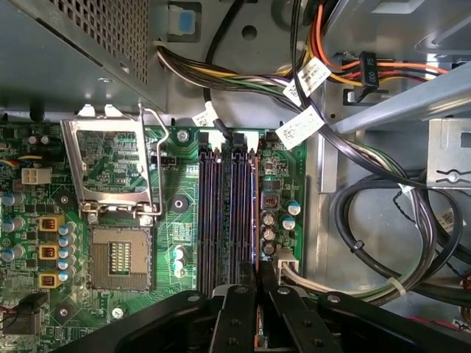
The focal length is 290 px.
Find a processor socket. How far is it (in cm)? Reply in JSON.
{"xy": [118, 257], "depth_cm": 18.9}
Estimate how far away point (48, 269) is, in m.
0.189
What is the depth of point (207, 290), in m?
0.184
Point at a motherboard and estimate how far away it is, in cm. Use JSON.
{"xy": [132, 295], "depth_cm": 19.0}
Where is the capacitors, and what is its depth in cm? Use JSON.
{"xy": [268, 220], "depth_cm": 17.6}
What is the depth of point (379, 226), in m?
0.201
